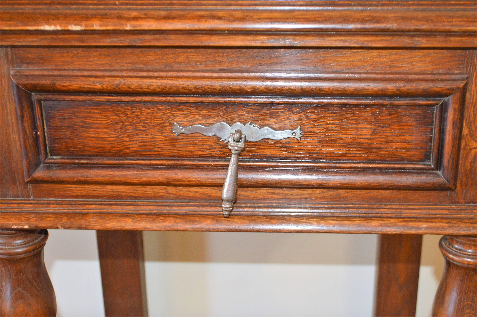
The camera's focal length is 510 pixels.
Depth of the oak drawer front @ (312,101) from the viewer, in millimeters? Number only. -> 439
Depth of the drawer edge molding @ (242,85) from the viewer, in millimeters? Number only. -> 433
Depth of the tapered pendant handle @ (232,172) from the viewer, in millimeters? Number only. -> 440
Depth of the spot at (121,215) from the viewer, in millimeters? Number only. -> 471
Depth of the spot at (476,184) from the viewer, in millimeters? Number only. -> 446
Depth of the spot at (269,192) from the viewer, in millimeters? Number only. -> 467
